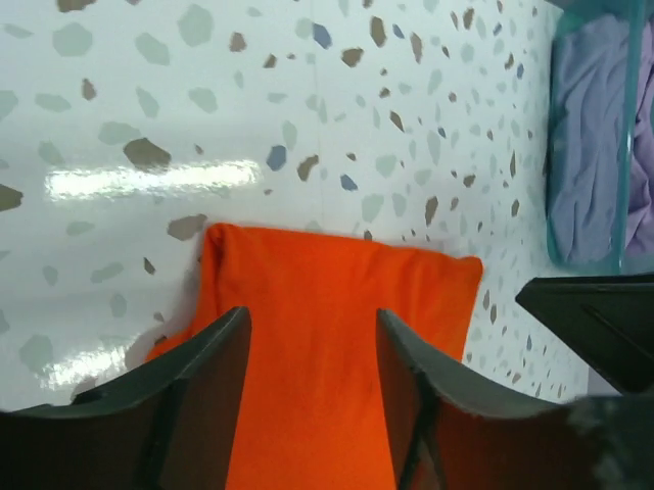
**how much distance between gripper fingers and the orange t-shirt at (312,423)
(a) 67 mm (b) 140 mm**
(b)

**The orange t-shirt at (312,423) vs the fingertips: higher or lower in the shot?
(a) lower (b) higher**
(a)

